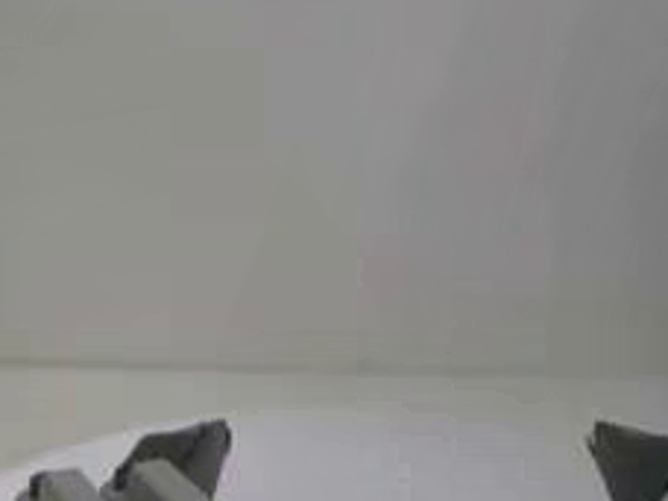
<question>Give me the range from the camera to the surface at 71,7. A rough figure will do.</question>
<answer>0.64 m</answer>
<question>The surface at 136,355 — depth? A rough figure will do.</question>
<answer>0.68 m</answer>
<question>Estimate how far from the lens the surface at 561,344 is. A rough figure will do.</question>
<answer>0.71 m</answer>
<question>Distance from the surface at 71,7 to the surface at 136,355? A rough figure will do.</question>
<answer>0.24 m</answer>
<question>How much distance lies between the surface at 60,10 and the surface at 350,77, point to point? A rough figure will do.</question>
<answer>0.20 m</answer>
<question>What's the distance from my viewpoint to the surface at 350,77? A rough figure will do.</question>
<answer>0.66 m</answer>
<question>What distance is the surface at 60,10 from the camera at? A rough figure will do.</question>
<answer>0.64 m</answer>
